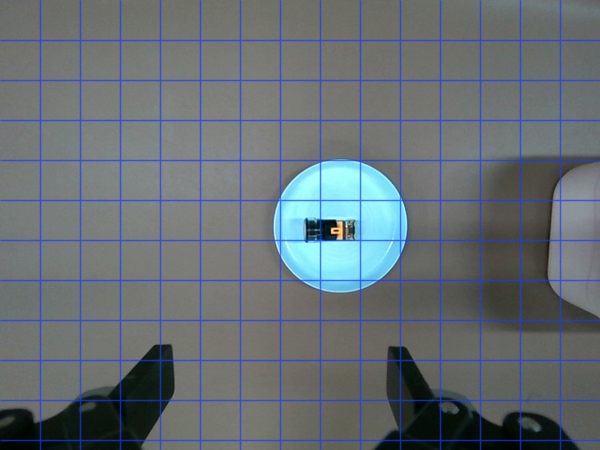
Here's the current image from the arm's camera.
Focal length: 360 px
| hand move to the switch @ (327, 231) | 4.2 centimetres right, then 3.1 centimetres up, then 32.3 centimetres forward |
